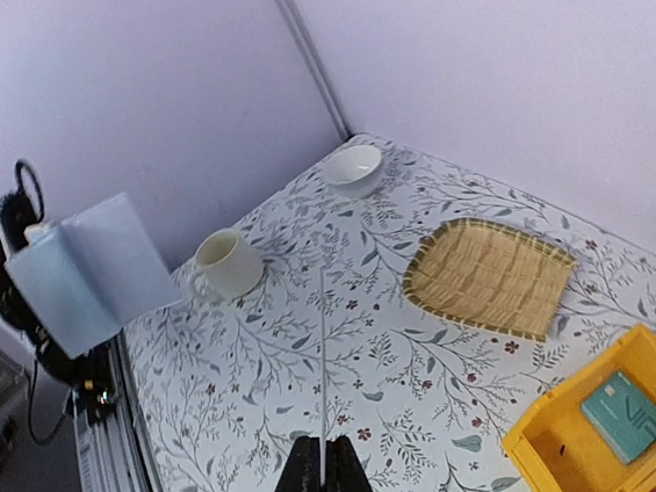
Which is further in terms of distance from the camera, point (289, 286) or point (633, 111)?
point (289, 286)

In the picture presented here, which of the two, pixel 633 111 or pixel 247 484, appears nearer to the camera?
pixel 633 111

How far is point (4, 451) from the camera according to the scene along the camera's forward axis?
59.8 cm

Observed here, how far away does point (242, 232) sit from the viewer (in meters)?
0.82

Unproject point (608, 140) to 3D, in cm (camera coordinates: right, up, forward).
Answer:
(34.2, 12.8, 38.7)

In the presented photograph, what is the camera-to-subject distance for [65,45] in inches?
22.30

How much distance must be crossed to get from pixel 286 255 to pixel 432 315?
30.4 cm

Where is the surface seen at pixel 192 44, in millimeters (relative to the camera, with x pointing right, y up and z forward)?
(-273, 409, 699)

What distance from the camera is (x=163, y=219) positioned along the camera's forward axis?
829mm

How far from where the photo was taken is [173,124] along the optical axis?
2.477 ft

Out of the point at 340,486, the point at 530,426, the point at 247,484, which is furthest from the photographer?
the point at 247,484

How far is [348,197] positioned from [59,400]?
29.29 inches

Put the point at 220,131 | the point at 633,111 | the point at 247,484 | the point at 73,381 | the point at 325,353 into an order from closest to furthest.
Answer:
the point at 633,111 → the point at 247,484 → the point at 325,353 → the point at 73,381 → the point at 220,131

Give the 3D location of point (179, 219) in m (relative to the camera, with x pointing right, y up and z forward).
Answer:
(-0.334, 0.059, 0.849)

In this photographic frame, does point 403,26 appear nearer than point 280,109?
Yes

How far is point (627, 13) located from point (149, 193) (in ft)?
2.83

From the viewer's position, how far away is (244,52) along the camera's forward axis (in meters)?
0.77

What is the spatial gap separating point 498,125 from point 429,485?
496 millimetres

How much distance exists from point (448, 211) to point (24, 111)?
80.4 centimetres

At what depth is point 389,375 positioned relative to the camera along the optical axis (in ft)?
1.53

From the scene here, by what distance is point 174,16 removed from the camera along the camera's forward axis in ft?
2.15

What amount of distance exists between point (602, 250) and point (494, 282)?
16.6 centimetres

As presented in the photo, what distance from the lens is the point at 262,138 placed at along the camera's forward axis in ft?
2.87
